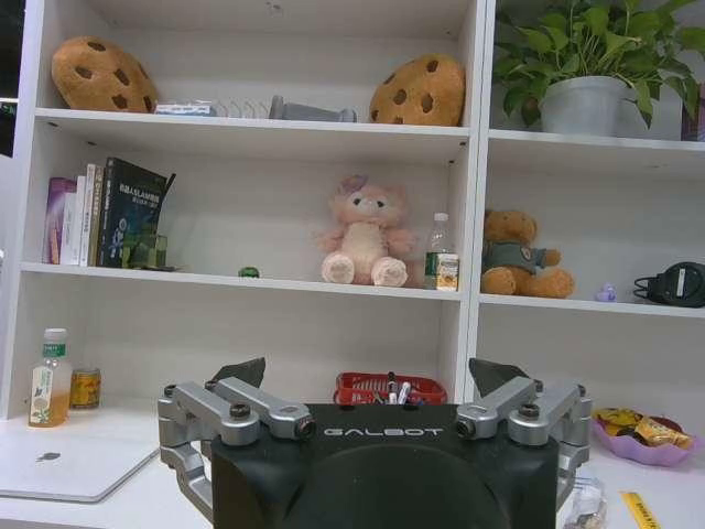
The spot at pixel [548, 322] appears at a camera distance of 110 cm.
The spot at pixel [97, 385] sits 104 cm from the camera.
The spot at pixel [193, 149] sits 111 cm from the camera.
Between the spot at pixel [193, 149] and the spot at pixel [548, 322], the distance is 102 cm.
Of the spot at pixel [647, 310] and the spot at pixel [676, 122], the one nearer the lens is the spot at pixel [647, 310].
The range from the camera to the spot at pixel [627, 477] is 85 cm.
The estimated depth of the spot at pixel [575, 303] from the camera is 87 cm.
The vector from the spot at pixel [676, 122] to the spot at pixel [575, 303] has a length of 63 cm.
